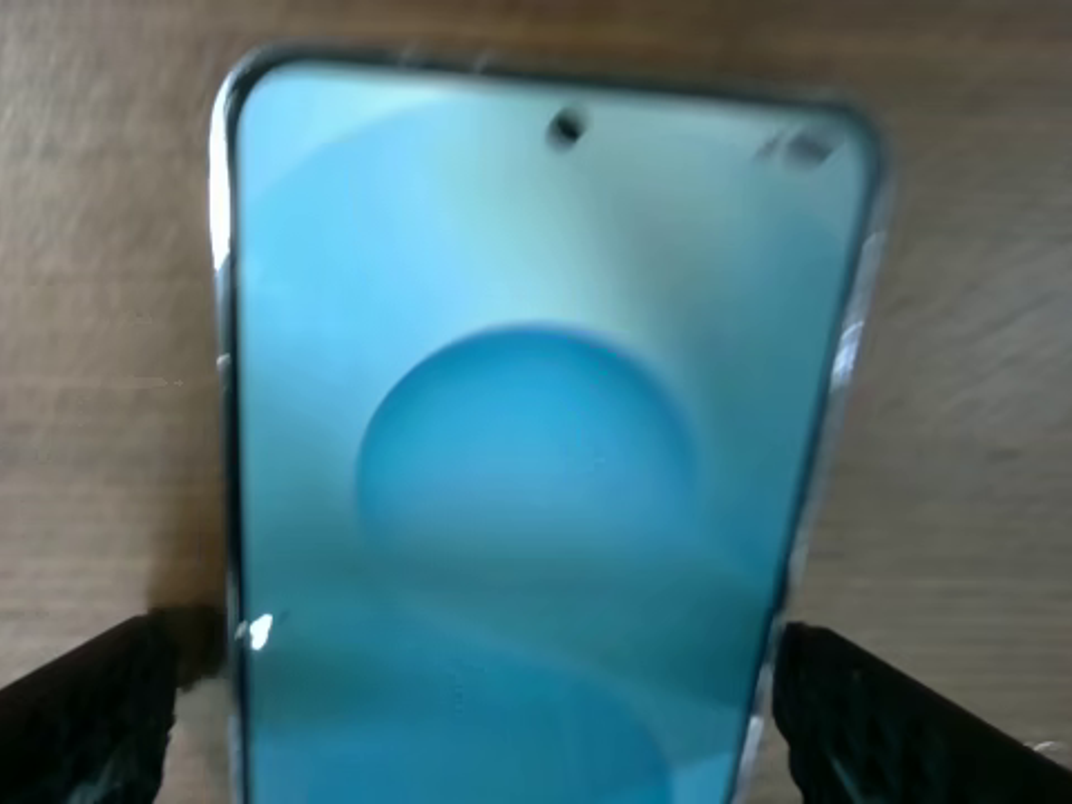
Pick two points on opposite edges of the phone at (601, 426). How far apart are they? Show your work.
Physical span ≈ 7.5 cm
Edges: (226, 426), (825, 426)
Span in the image = 825 - 226 = 599 px
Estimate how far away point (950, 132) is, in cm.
8.6
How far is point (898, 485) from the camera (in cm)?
10.0
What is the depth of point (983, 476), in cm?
10.0
